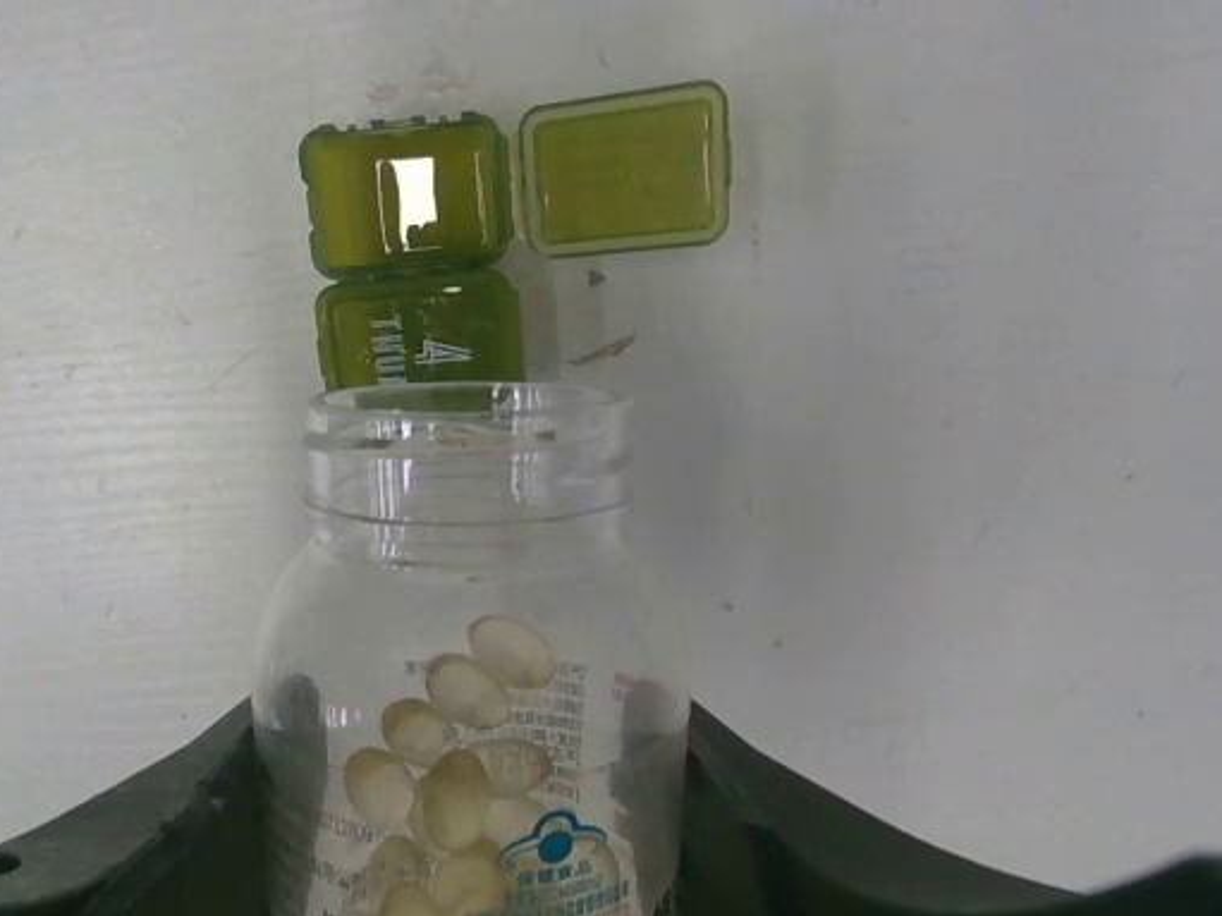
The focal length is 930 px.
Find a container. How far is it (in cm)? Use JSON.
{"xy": [472, 692], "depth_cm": 9.2}
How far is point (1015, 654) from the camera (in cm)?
23.8
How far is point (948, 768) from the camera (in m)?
0.25
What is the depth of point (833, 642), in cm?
23.7
